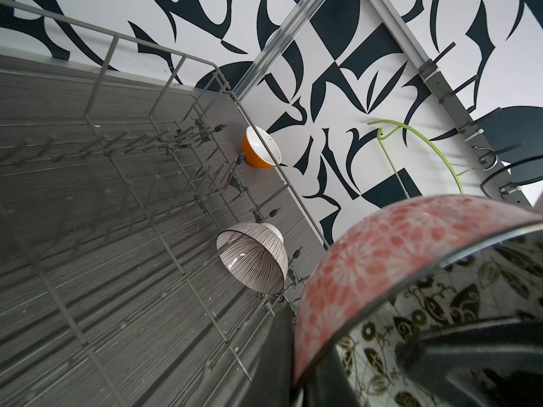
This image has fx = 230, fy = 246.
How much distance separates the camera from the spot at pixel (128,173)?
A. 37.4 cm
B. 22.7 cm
A
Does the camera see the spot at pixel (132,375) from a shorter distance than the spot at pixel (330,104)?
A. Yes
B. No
A
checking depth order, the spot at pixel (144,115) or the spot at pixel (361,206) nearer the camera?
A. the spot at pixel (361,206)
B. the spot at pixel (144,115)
B
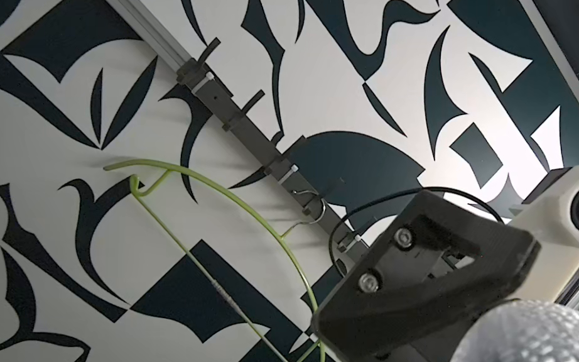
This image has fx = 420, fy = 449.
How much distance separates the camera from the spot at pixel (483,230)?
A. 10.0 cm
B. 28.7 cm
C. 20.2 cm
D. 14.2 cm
D
